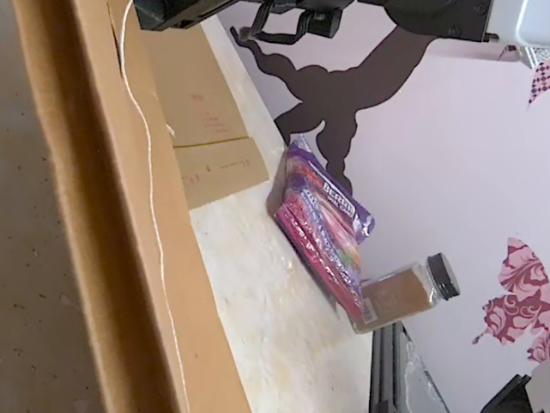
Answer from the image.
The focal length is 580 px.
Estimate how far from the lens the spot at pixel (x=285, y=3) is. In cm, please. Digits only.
33.8

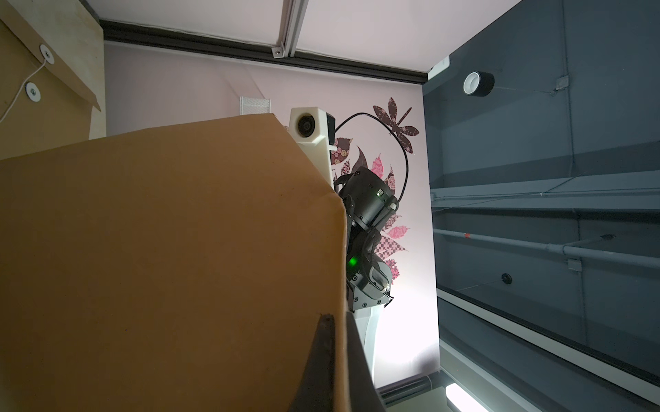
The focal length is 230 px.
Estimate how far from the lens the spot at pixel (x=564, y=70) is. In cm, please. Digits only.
198.2

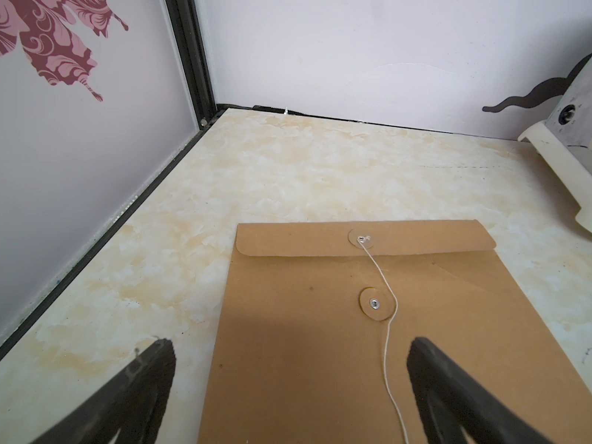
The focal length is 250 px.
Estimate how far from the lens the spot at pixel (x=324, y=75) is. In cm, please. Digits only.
39.1

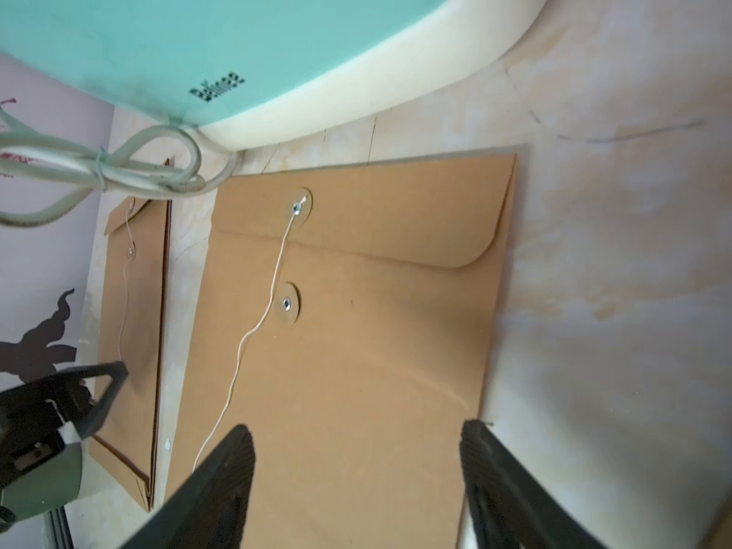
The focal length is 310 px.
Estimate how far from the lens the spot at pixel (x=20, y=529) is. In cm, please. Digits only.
58.1

